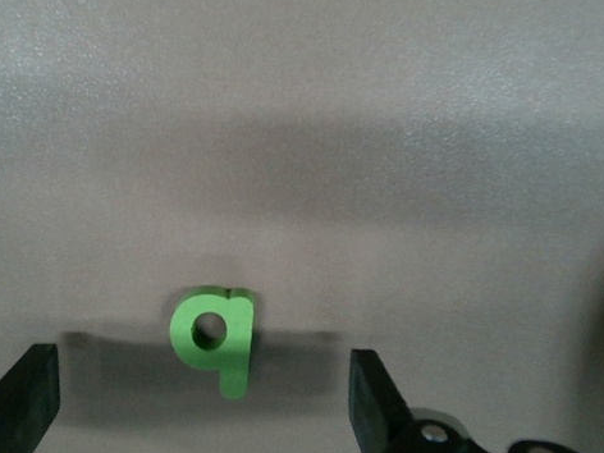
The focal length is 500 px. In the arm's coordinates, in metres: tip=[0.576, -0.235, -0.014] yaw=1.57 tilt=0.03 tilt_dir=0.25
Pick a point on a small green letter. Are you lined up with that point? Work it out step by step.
Small green letter: pixel (227, 352)
Spot straight below the gripper: (204, 372)
Error right in the picture ≈ 0.008 m
Error up in the picture ≈ 0.013 m
Picture right, in the arm's axes = (cos(yaw), sin(yaw)) = (cos(1.57), sin(1.57)) = (0.001, 1.000)
Picture up, in the arm's axes = (-sin(yaw), cos(yaw)) = (-1.000, 0.001)
Move = error right × picture right + error up × picture up = 0.008 × (0.001, 1.000) + 0.013 × (-1.000, 0.001) = (-0.013, 0.008) m
Goal = tip + move = (0.576, -0.235) + (-0.013, 0.008) = (0.563, -0.227) m
Length of the move = √((-0.013)² + 0.008²) = 0.015 m
Lined up (within 0.02 m)? 0.015 < 0.02, so yes
